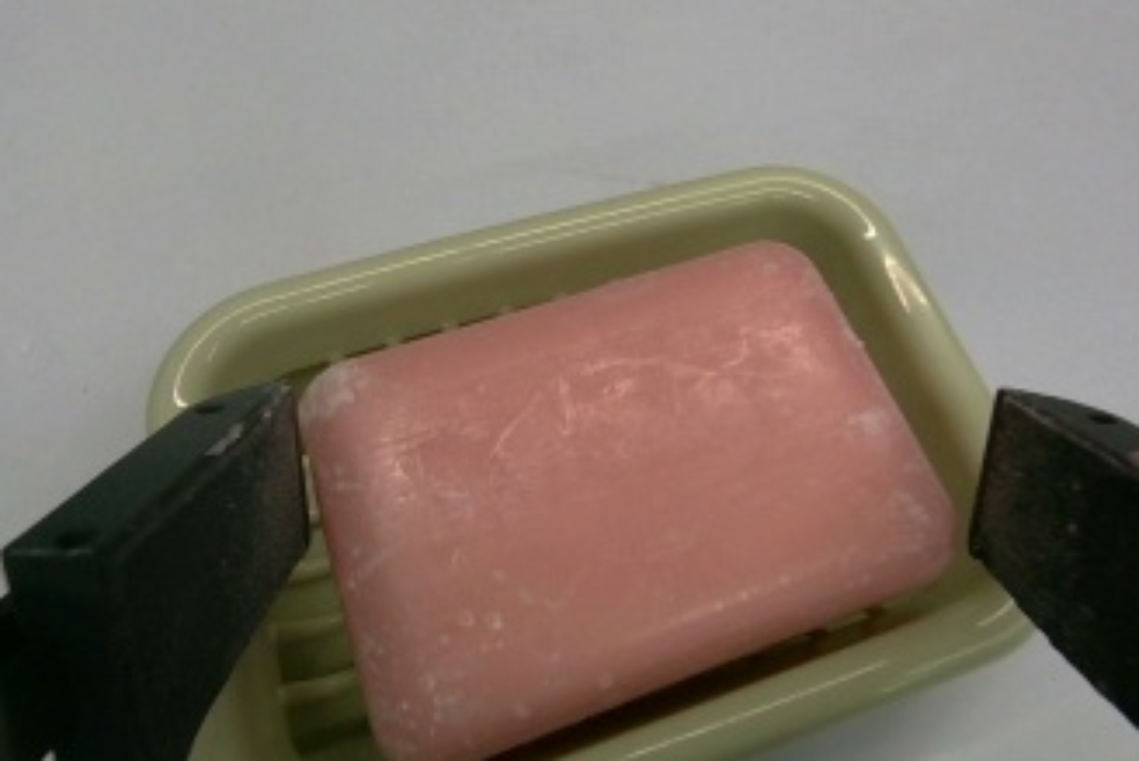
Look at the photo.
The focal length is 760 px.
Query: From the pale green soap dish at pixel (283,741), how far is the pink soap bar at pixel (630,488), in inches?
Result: 2 inches
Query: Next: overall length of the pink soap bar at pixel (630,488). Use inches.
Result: 3 inches
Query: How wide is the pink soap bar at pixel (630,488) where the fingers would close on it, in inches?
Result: 2 inches
